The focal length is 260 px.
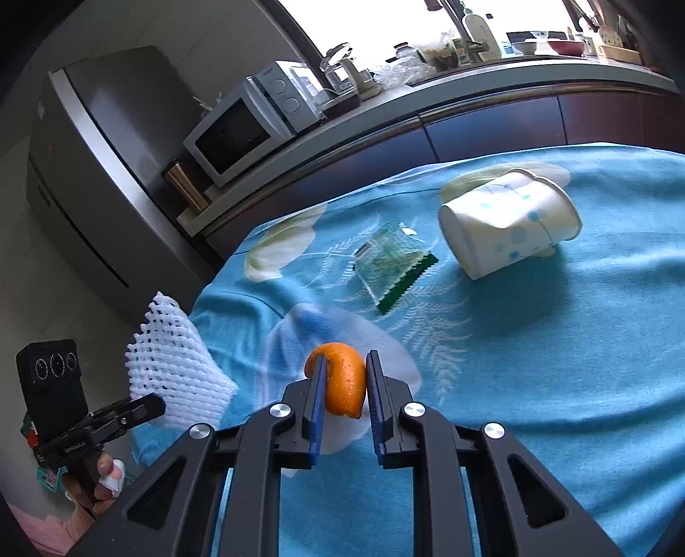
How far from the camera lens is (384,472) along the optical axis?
0.114 m

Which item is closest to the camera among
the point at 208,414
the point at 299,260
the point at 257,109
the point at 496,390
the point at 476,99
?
the point at 496,390

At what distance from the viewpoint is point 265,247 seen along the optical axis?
394mm

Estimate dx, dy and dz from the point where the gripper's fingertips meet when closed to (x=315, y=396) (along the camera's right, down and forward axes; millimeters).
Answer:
(-11, -1, -41)

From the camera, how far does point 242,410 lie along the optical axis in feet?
0.632

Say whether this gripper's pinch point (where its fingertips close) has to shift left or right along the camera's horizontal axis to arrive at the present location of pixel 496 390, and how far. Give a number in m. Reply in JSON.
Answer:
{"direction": "right", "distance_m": 0.077}

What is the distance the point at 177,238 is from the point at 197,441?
85.9 cm

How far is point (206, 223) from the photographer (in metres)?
0.711

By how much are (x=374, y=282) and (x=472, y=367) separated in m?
0.110

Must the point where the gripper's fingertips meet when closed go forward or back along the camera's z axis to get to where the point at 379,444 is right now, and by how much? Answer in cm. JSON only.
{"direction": "back", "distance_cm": 6.0}

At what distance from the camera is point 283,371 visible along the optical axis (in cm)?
20.0

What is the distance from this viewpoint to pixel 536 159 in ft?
0.598

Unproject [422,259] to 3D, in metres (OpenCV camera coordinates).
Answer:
(0.055, -0.027, 0.179)

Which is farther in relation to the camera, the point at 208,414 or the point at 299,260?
the point at 299,260

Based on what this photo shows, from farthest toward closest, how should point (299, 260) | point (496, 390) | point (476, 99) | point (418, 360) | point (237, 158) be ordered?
point (237, 158), point (476, 99), point (299, 260), point (418, 360), point (496, 390)

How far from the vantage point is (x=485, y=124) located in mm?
399

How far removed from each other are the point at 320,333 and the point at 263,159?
71.4cm

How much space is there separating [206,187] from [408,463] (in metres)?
0.992

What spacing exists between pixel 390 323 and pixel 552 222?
126 mm

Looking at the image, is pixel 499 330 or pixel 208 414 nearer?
pixel 499 330

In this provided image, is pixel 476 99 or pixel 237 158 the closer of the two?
pixel 476 99

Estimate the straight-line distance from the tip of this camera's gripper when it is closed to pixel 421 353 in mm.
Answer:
50

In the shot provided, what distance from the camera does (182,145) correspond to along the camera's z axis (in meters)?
0.755

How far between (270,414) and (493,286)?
5.86 inches

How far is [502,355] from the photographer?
122 millimetres

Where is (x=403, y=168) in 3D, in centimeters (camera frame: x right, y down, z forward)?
(13.0, -28.3, 52.0)

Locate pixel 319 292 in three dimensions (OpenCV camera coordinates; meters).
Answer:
(-0.023, -0.004, 0.244)
